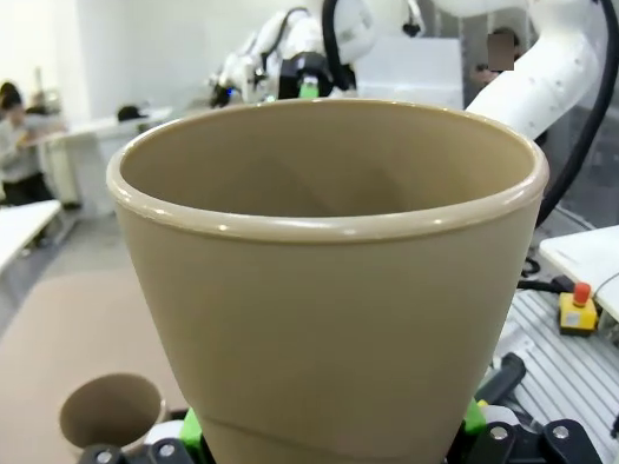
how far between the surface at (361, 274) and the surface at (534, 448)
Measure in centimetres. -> 7.6 centimetres
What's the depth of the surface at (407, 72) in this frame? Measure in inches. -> 80.7 inches
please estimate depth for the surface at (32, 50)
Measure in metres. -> 3.282 metres
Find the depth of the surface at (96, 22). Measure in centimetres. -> 319.8 centimetres
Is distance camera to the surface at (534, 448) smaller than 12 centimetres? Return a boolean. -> true
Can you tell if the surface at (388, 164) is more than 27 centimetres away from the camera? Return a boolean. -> false
